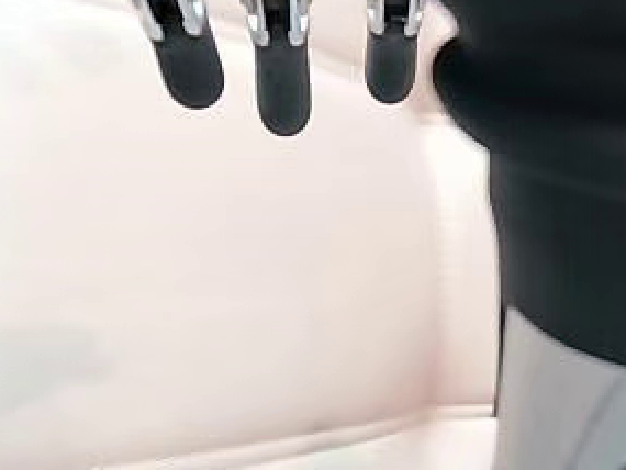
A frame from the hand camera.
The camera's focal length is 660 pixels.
the spot at [539, 339] distance from viewpoint (centimeters): 7
lens-to-spot at [398, 18] distance (centimeters): 15
the spot at [589, 286] z-depth (centimeters): 6
camera-to-spot at [532, 168] distance (centimeters): 6
the spot at [561, 275] observed depth (centimeters): 6
estimated depth of the spot at [523, 135] (centimeters): 6
the spot at [504, 427] observed depth (centimeters): 7
